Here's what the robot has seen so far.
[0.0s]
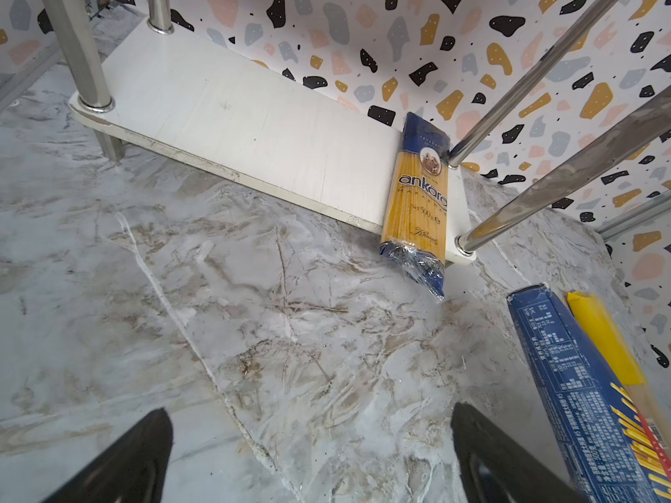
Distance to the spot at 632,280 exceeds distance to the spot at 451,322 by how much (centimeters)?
about 31.1 centimetres

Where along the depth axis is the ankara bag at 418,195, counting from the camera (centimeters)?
about 37.0 centimetres

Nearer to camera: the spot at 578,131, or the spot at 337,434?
the spot at 337,434

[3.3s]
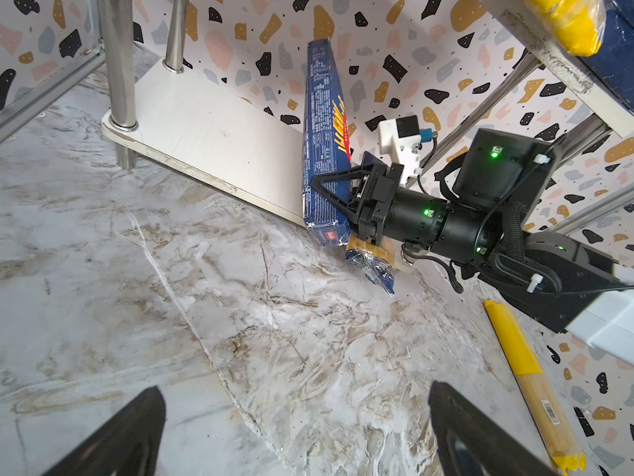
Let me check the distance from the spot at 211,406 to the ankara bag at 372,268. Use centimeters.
about 25.5 centimetres

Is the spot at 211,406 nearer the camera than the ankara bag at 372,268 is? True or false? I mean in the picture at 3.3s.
true

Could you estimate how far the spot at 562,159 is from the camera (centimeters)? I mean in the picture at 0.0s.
about 66.0 centimetres

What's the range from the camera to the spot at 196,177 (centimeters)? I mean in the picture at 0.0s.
about 35.6 centimetres

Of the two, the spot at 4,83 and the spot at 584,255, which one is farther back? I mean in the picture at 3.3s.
the spot at 4,83

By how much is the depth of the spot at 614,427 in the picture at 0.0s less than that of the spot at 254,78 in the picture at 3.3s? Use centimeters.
35.4 centimetres

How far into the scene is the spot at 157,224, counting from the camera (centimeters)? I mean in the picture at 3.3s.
about 34.1 centimetres

